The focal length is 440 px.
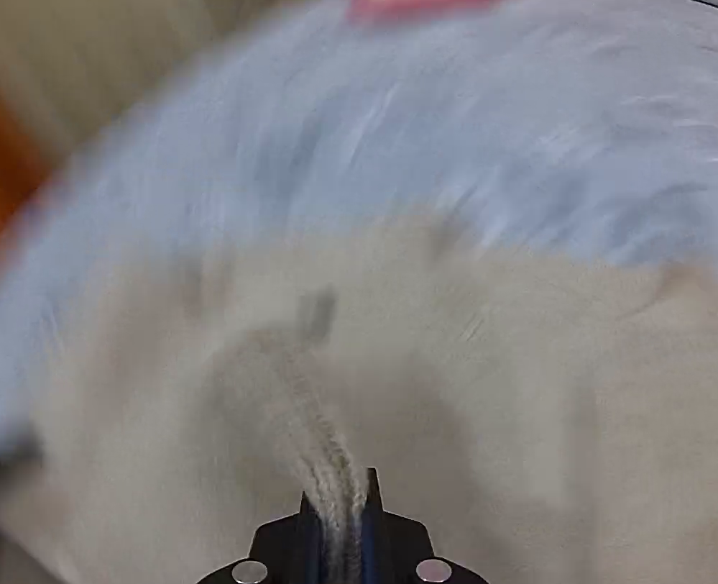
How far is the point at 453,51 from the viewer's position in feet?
1.656

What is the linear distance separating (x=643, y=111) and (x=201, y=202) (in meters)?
0.415

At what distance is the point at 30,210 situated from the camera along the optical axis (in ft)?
3.115

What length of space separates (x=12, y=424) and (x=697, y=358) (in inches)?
18.32

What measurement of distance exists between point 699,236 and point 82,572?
16.01 inches

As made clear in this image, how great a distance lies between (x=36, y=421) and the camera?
0.862ft

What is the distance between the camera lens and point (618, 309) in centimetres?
20.2

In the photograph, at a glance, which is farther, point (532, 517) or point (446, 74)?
point (446, 74)

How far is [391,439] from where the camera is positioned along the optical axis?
187mm

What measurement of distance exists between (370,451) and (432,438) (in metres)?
0.028

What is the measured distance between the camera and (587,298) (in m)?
0.212

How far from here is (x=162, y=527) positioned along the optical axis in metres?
0.178

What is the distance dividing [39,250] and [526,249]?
56.0 centimetres

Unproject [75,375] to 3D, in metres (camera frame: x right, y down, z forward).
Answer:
(-0.213, 0.054, 0.283)

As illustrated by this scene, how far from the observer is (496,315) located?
0.220m

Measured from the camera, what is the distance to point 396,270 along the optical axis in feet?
0.848

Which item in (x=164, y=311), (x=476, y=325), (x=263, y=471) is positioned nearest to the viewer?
(x=263, y=471)

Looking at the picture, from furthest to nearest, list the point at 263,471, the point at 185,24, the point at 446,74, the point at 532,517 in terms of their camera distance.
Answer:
the point at 185,24 → the point at 446,74 → the point at 263,471 → the point at 532,517

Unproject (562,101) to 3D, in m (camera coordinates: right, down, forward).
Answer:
(0.187, -0.186, 0.361)

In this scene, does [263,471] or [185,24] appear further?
[185,24]

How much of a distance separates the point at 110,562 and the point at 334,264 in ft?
0.703

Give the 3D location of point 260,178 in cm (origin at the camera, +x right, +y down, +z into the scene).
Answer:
(-8.5, -10.3, 38.3)

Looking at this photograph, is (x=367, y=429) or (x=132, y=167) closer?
(x=367, y=429)
